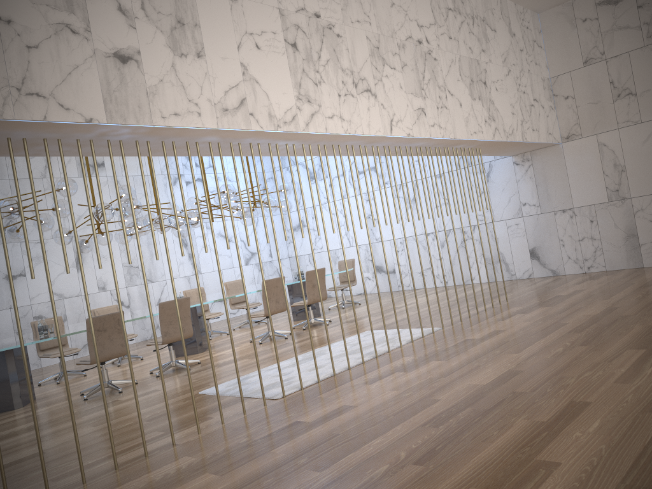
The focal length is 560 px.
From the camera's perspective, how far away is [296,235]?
15851 mm

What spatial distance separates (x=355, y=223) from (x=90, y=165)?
6334 millimetres

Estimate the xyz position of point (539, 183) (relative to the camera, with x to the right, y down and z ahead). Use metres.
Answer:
(4.19, -1.20, 11.06)

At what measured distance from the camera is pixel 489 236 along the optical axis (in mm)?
11905

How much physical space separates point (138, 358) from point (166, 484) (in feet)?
21.8

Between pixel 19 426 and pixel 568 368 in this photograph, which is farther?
pixel 19 426

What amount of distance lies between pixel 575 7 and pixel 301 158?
24.8 ft

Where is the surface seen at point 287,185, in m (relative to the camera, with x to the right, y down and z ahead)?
(-0.75, -1.15, 11.04)

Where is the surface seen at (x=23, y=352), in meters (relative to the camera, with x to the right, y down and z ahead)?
(-2.02, 0.72, 3.76)

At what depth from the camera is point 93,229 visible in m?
4.23

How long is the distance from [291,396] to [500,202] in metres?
7.80

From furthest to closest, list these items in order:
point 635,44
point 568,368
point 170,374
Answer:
point 635,44, point 170,374, point 568,368

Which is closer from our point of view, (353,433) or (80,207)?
(353,433)

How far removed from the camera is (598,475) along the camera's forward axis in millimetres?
2740

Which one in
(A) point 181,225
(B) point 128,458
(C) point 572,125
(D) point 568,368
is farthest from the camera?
(C) point 572,125

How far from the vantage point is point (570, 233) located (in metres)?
10.8

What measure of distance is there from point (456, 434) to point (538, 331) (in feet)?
10.1

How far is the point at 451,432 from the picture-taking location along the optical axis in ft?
12.0

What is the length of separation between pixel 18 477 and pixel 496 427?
3.60m

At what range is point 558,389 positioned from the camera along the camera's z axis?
4.14m

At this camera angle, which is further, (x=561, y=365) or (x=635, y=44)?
(x=635, y=44)

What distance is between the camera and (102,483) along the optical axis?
3874 millimetres

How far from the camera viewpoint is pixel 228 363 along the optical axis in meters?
7.73
